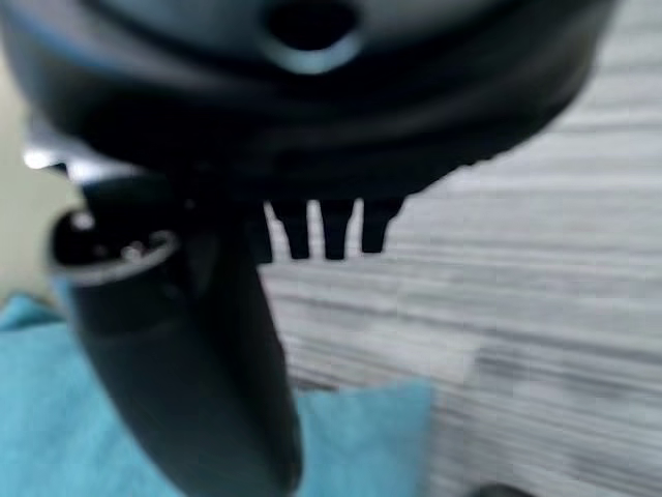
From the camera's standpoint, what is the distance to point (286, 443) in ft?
0.296

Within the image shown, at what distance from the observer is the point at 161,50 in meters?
0.044

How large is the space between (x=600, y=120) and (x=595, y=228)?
0.162 meters

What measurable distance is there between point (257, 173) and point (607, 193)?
0.459 meters

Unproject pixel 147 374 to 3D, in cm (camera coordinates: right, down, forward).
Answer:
(-3.8, 2.4, 6.4)

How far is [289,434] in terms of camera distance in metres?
0.091

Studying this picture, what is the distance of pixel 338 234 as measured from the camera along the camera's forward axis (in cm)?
12.3

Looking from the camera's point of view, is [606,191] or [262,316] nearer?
[262,316]

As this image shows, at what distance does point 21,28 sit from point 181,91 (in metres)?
0.024

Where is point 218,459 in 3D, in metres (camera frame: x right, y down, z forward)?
(-0.029, 0.052, 0.081)

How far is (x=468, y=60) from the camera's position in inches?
1.87

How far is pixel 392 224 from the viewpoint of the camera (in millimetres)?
468

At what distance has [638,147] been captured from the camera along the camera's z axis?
1.222 ft

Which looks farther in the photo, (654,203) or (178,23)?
(654,203)

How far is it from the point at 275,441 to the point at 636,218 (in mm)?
447

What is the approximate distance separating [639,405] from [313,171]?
0.395 m

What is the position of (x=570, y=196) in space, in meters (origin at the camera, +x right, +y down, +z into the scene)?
(0.292, -0.077, 0.380)

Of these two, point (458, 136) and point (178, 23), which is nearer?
point (178, 23)

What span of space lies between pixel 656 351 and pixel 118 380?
1.408 ft

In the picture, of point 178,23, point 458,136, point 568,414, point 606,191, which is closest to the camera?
point 178,23

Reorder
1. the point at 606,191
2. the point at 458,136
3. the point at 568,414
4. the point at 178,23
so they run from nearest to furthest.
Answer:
the point at 178,23, the point at 458,136, the point at 568,414, the point at 606,191

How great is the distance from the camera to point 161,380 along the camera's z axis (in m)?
0.066

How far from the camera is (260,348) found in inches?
3.08
